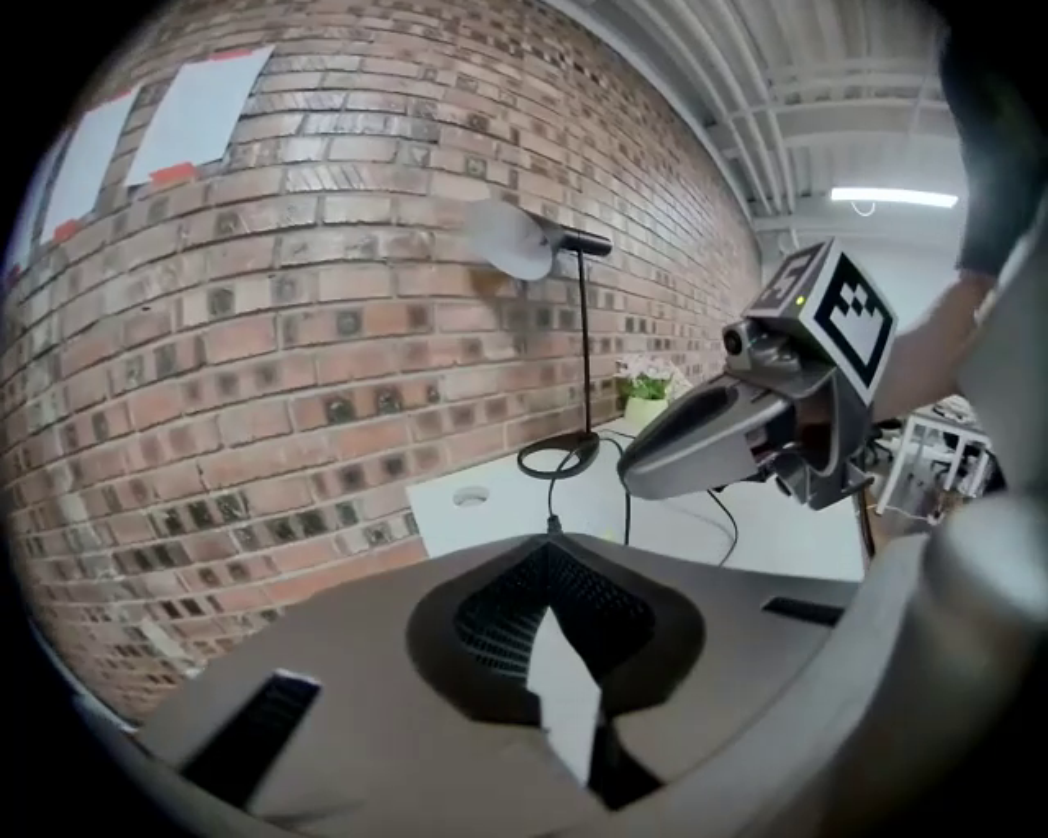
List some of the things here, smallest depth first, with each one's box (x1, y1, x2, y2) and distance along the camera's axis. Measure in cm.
- black desk lamp: [467, 200, 612, 480], 32.4 cm
- potted plant: [617, 355, 691, 430], 63.1 cm

